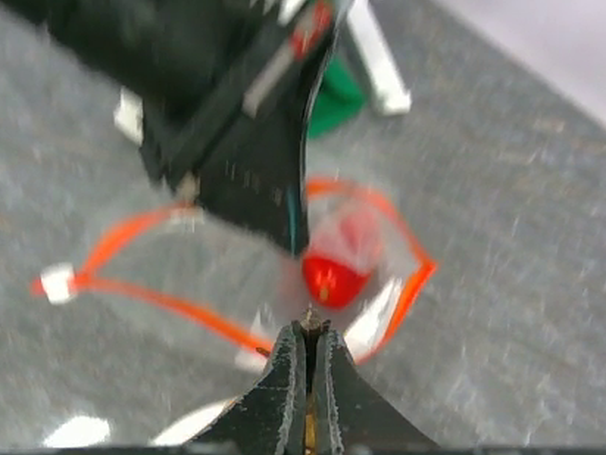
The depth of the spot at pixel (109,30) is twenty-one centimetres.
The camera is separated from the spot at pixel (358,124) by fifty-eight centimetres.
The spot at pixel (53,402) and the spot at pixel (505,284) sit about thirty-eight centimetres from each other.
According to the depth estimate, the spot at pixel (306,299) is forty-eight centimetres from the camera.
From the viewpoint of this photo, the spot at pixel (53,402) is forty-two centimetres away.
